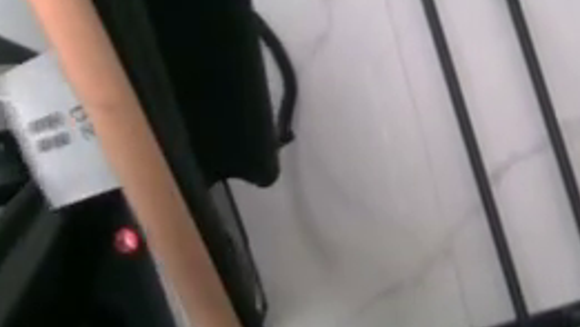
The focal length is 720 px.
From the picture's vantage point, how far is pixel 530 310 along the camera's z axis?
1107mm

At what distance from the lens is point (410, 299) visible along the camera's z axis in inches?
43.08

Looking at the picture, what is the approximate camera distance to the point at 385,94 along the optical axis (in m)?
1.144

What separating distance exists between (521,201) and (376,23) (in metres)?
0.370

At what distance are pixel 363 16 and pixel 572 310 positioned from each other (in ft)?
1.861

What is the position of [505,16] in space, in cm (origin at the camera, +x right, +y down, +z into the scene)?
(36.1, -24.5, 118.4)

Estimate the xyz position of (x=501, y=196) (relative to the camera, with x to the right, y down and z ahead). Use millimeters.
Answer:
(339, 54, 1136)

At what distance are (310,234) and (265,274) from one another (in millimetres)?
90

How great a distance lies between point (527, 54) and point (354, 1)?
299 mm

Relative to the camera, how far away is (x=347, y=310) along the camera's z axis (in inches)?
42.72

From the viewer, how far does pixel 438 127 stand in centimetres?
114.3

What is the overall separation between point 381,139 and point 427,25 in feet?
0.678

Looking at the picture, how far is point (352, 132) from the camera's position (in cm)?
113.0

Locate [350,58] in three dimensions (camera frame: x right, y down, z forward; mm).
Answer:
(97, -166, 1148)

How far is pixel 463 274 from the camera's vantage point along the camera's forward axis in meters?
1.107

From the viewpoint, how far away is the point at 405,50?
3.799 ft

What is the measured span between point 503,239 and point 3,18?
2.728ft

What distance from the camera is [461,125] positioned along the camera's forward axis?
114.2 centimetres
